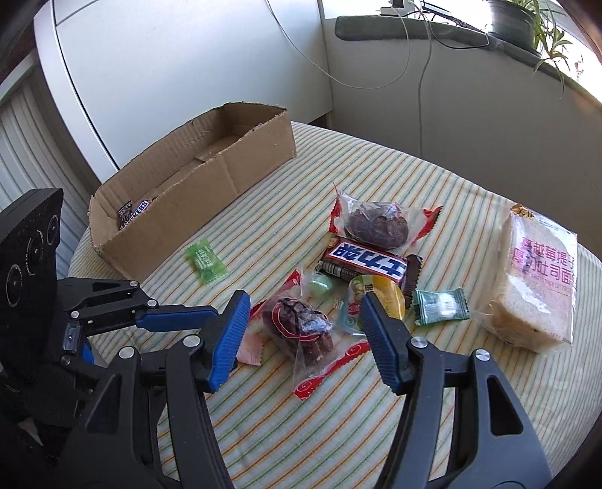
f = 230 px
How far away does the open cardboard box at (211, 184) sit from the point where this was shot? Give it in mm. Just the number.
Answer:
209
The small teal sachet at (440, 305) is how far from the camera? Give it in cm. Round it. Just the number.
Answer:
14
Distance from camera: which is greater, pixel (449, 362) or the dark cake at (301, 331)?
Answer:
dark cake at (301, 331)
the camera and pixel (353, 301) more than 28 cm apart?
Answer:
No.
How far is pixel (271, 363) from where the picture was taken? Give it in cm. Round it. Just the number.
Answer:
14
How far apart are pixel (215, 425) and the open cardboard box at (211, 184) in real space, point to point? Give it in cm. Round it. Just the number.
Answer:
21
